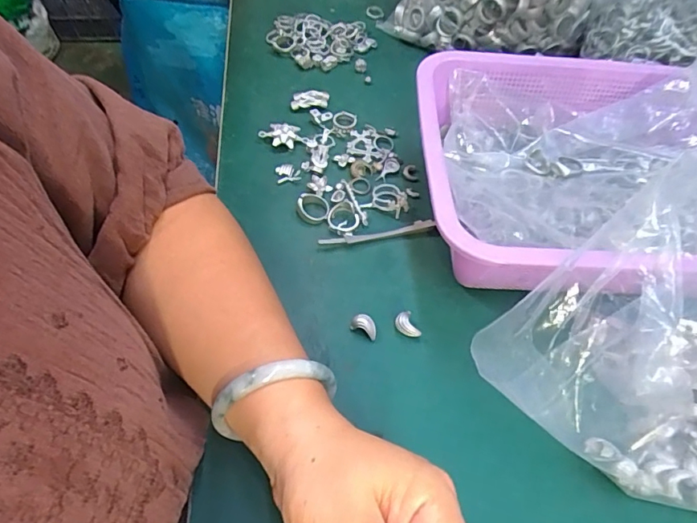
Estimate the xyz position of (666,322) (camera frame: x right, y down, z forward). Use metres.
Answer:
(0.177, 0.034, 0.266)

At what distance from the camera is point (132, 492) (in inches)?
7.75

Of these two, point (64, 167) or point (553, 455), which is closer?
point (64, 167)

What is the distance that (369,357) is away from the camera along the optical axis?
0.329m

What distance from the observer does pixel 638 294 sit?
0.888 feet

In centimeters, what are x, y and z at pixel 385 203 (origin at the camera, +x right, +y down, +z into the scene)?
(3.1, -4.9, 39.9)

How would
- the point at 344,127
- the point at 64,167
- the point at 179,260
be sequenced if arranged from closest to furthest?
the point at 64,167, the point at 179,260, the point at 344,127

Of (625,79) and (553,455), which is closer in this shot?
(553,455)

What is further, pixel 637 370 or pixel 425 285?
pixel 425 285

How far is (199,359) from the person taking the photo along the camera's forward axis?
266mm

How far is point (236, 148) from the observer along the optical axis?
0.433 metres

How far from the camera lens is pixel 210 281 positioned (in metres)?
0.276

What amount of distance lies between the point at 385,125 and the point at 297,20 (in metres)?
0.194

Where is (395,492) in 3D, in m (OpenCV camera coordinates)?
(0.019, 0.096, 0.198)

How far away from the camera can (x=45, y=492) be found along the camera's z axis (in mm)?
161

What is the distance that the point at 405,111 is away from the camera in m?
0.480

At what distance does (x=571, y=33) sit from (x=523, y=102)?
157 millimetres

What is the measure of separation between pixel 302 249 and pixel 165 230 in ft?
0.371

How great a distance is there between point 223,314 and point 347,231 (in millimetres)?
146

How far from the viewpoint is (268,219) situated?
39.1 centimetres

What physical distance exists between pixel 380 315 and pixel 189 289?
136 millimetres

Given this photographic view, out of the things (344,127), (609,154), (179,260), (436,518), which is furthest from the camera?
(344,127)

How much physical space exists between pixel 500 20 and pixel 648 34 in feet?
0.467
